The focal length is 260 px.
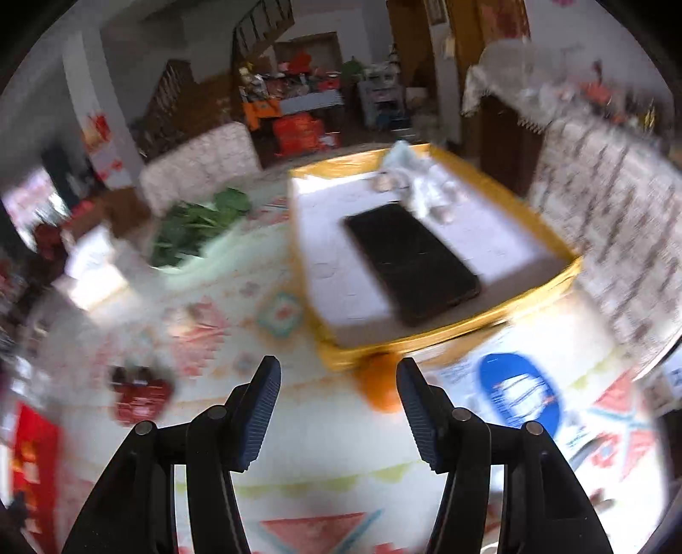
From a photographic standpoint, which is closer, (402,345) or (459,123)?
(402,345)

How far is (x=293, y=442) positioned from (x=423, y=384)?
4.31 inches

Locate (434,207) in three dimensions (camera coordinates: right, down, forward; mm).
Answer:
(111, -99, 273)

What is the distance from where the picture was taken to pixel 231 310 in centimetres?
24.8

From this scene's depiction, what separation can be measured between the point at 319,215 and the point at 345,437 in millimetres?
265

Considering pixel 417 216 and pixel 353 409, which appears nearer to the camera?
pixel 353 409

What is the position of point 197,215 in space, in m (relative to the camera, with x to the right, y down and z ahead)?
(-0.185, -0.105, 0.302)

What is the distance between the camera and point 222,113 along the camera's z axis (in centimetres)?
252.4

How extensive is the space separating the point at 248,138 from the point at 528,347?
0.871 meters

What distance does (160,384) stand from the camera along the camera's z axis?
17.2cm

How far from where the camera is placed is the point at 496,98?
87.6cm

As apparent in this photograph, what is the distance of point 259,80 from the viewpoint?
77.54 inches

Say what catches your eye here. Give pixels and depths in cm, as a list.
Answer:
- black phone (411, 260): 22.3 cm
- yellow box (443, 333): 14.5 cm
- blue-and-white packet (516, 396): 11.4 cm

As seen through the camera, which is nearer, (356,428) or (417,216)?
(356,428)

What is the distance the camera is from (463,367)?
138 mm

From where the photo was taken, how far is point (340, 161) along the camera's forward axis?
1.195ft

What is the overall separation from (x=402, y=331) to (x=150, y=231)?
58.8 centimetres

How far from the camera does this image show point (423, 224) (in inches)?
9.90
